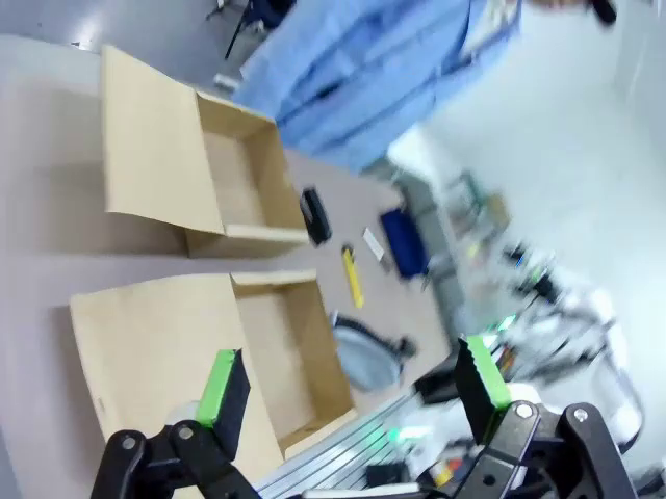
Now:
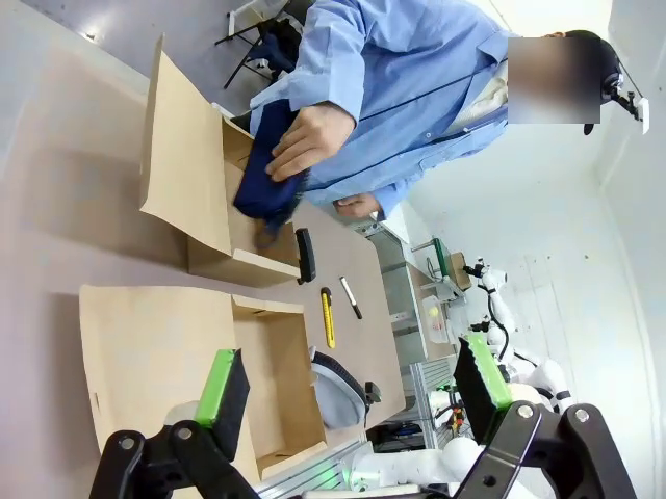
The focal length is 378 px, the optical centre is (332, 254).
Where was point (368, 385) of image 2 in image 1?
[403, 340]
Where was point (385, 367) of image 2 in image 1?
[421, 318]
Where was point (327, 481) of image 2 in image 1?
[375, 442]
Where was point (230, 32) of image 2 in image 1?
[219, 4]
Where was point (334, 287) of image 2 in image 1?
[356, 241]
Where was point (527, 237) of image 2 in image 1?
[558, 163]
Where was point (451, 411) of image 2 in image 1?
[501, 349]
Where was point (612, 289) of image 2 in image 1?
[651, 209]
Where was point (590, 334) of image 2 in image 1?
[634, 257]
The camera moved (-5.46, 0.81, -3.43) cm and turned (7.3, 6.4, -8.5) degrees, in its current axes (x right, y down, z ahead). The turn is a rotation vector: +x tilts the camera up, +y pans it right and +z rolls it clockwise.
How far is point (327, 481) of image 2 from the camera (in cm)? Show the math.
Same point in image 1: (375, 442)
Lens distortion: too large to triangulate
Depth ≈ 89.5 cm
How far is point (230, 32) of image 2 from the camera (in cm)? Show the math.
Same point in image 1: (219, 4)
Lens distortion: too large to triangulate
Depth ≈ 230.9 cm
